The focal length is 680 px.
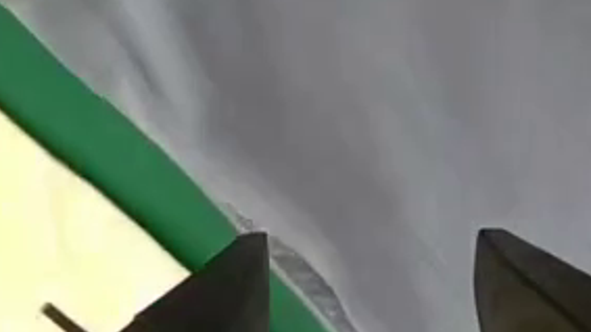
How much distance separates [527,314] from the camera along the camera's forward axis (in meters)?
0.084

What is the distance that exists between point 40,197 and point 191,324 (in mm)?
198

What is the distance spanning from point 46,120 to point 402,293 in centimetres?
14.8

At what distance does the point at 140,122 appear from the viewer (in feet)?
0.822

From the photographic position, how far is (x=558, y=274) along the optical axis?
0.285ft

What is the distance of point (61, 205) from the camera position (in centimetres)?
25.3

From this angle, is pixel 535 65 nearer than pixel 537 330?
No

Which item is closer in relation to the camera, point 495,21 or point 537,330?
point 537,330

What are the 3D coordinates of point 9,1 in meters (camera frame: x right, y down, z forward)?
(-0.103, -0.060, 0.244)

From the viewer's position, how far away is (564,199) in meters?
0.261

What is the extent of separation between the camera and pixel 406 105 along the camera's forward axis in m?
0.254

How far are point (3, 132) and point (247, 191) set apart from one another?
93mm

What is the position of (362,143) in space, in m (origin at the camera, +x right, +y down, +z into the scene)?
(0.025, -0.009, 0.255)

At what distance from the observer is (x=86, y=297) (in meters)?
0.255

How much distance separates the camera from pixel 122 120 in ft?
0.831

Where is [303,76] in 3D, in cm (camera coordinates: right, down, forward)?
(0.3, -3.3, 25.1)

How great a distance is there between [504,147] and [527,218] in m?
0.029

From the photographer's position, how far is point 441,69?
253mm

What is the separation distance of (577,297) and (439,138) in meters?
0.180

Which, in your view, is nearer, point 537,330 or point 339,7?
point 537,330

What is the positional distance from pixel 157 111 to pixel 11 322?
0.097 metres
